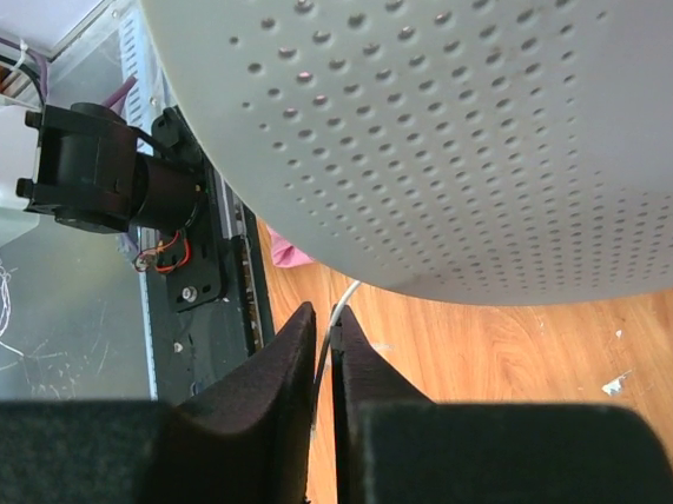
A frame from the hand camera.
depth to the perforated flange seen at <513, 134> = 0.079 meters
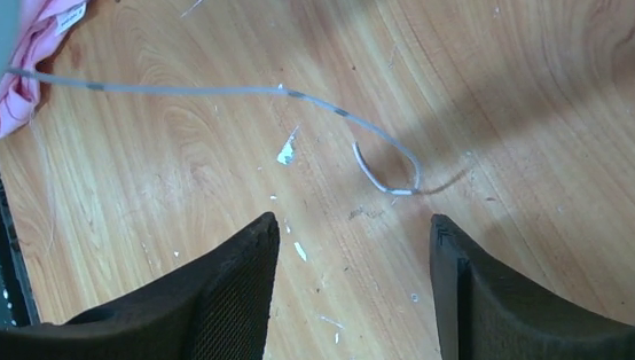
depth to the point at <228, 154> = 0.236 meters
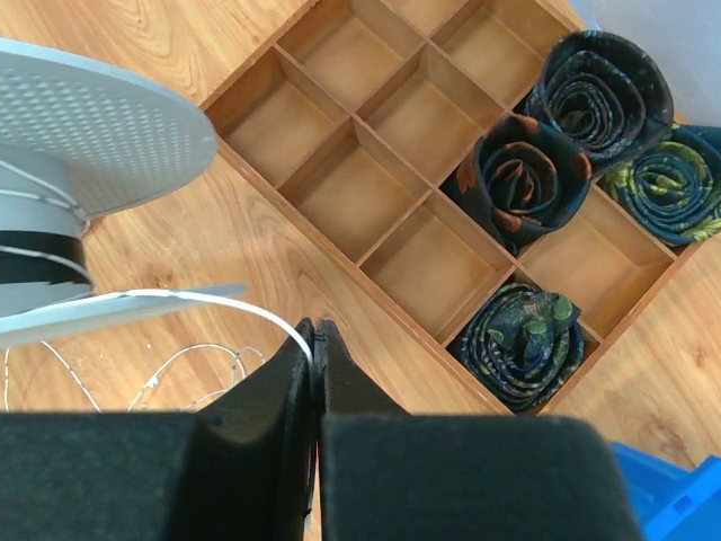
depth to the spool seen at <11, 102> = 0.125 meters
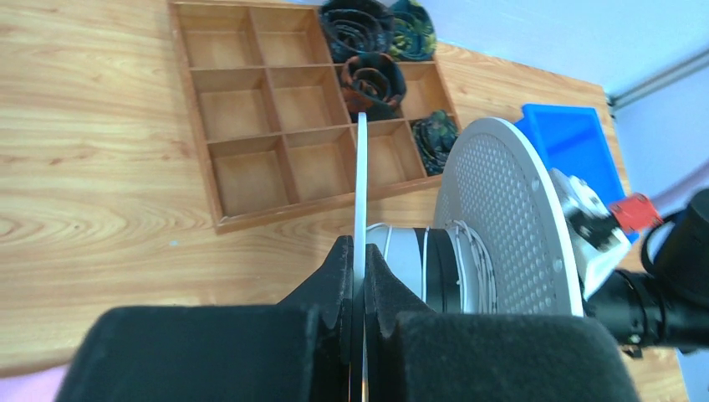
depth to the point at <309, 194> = 0.443 meters
